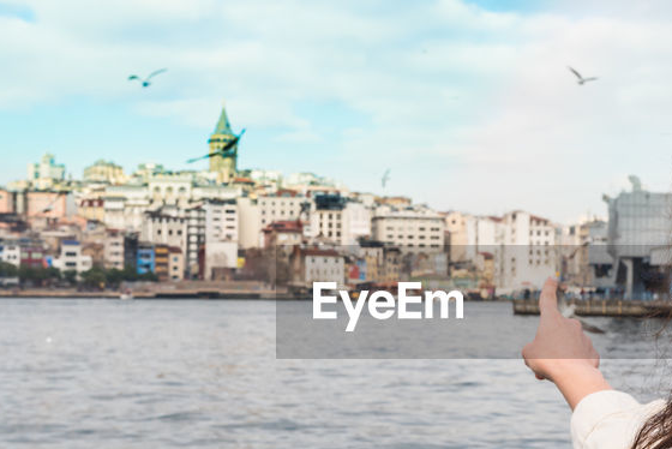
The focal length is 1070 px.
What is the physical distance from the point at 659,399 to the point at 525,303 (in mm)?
50553

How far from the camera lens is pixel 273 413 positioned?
75.7 ft

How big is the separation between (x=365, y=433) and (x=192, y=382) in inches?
533

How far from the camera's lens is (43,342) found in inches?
2108

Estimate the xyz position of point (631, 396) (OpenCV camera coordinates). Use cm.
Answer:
(57, 33, 201)

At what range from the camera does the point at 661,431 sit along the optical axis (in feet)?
4.93

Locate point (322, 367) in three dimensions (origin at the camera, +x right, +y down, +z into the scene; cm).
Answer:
(-48, 529, 3968)

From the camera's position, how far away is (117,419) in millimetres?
22420

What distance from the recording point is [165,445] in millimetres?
18190

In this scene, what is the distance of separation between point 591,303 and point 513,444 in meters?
39.5

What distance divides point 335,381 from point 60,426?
12.1m

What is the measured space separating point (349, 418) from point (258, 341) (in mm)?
33220

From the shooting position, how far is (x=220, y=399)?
26.6m

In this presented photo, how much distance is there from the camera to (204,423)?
21.5m

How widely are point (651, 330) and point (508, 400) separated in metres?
23.9

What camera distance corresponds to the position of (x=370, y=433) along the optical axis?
19.1 m

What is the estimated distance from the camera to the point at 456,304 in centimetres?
316

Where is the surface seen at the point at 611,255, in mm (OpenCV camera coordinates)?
(17094, 1853, 65089)
